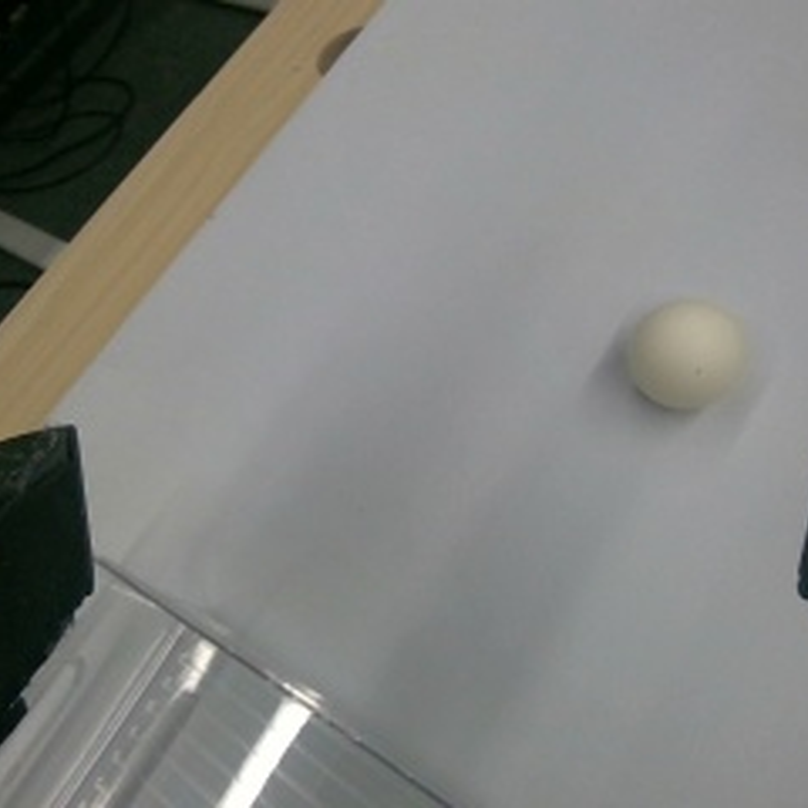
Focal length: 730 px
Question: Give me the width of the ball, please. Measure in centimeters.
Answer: 4.1 centimetres or so.

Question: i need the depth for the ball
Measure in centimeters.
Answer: Roughly 24.6 centimetres.

